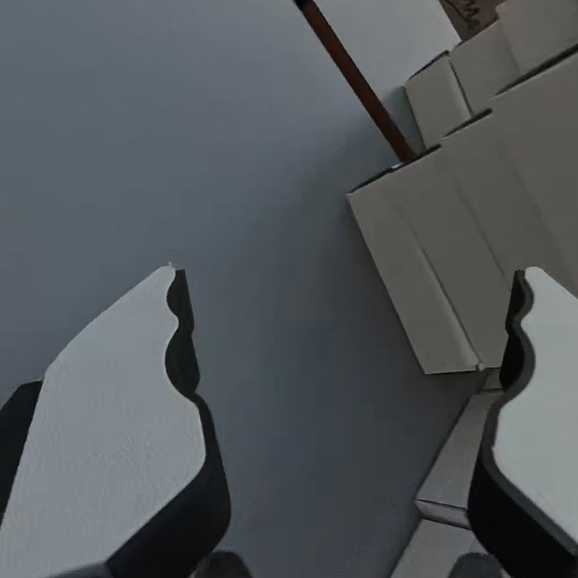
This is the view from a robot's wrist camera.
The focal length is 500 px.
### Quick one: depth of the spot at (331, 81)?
39.2 centimetres

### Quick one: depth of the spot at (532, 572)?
6.4 centimetres

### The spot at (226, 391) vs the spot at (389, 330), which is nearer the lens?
the spot at (226, 391)

